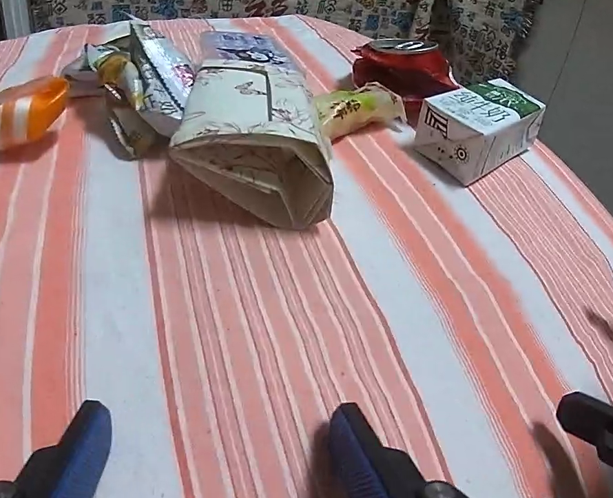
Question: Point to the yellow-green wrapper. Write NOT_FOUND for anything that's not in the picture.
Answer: (357, 111)

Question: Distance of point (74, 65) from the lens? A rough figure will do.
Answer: 23 cm

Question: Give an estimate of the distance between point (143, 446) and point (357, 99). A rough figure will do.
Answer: 23 cm

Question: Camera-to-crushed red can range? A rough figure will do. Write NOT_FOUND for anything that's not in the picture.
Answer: 29 cm

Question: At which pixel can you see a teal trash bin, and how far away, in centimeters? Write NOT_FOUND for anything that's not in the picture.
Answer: NOT_FOUND

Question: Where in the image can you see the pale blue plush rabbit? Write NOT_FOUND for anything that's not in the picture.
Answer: NOT_FOUND

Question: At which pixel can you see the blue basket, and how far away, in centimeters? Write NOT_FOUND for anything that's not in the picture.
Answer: NOT_FOUND

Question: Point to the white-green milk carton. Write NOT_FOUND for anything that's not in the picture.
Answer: (481, 129)

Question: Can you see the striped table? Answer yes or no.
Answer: Yes

